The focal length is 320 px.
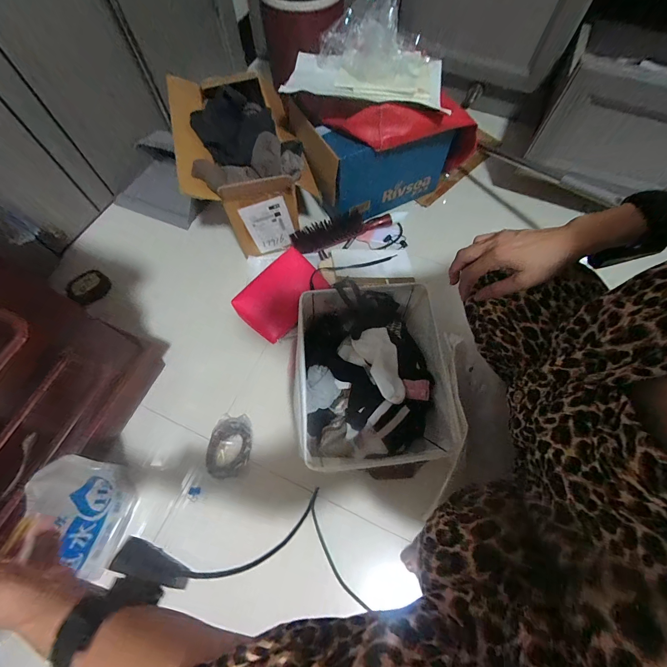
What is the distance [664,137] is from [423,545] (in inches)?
35.63

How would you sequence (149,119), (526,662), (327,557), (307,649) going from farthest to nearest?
(149,119), (327,557), (307,649), (526,662)

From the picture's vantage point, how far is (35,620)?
0.264m

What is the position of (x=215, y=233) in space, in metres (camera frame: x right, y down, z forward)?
(-0.304, -0.257, 0.820)

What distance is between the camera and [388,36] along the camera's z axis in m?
0.635

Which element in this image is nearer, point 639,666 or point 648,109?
point 639,666

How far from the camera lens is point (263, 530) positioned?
1.832 feet

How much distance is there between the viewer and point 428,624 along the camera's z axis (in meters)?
0.193

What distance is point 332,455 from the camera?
54.7cm

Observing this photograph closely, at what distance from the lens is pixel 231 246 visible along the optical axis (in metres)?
0.785

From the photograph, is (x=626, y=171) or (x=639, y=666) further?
(x=626, y=171)

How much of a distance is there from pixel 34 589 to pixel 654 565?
0.448m

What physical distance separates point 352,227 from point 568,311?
1.806 feet

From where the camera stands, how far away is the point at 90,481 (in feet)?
1.606

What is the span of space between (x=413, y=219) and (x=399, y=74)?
0.317 m

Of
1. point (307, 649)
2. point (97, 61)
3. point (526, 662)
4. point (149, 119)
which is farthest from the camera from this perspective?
point (149, 119)

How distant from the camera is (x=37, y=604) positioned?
27.1 cm

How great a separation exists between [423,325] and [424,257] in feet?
0.869

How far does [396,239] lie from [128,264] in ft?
2.253

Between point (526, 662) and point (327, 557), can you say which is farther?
point (327, 557)

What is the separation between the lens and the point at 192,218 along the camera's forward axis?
2.739 ft

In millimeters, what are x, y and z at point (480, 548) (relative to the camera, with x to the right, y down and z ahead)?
(115, 168, 249)

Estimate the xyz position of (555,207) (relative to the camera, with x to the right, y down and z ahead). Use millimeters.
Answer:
(602, -343, 868)
